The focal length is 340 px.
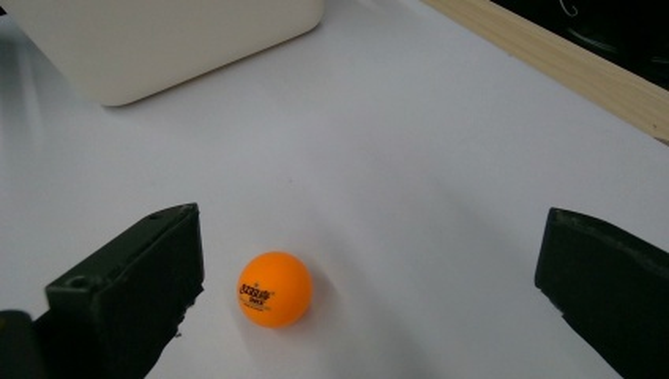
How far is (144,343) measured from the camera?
0.065 meters

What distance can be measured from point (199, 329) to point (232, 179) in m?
0.107

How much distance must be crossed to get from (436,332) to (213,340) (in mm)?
125

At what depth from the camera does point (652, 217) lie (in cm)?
22.3

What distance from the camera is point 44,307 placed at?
8.25 inches

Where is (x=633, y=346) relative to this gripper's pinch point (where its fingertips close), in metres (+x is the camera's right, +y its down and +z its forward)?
(0.049, 0.024, -0.047)

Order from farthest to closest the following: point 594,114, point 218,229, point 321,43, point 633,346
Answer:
point 321,43
point 594,114
point 218,229
point 633,346

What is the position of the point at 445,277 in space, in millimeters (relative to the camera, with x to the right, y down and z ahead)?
(68, 53, 207)

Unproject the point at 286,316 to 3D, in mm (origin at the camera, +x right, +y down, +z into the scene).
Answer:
(-24, 64, 172)

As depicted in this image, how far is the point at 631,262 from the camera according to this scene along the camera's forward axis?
0.209 feet

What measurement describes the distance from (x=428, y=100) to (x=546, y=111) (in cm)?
9.6

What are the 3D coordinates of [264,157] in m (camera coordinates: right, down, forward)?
(-0.054, -0.025, 0.267)

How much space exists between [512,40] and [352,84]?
0.655ft

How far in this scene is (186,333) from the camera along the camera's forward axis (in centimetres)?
19.6

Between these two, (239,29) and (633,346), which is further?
(239,29)

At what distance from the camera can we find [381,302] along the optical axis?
201 mm

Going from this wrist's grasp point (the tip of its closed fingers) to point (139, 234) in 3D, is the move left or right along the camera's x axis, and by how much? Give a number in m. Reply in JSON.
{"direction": "left", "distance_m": 0.050}

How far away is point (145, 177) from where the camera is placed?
262 millimetres

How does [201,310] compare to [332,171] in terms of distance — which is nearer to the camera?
[201,310]

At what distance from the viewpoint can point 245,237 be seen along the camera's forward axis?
0.229m

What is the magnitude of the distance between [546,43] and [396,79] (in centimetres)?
19.0

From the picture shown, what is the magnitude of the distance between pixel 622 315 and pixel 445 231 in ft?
0.520

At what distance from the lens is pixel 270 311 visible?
0.553 ft

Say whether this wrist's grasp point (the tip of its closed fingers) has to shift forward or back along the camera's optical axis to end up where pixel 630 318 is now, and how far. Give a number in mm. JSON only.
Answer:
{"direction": "back", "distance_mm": 47}

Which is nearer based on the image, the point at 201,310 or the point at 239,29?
the point at 201,310

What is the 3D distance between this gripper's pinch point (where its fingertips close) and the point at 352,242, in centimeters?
11.4

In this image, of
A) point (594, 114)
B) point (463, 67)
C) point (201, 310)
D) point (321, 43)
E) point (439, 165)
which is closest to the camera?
point (201, 310)
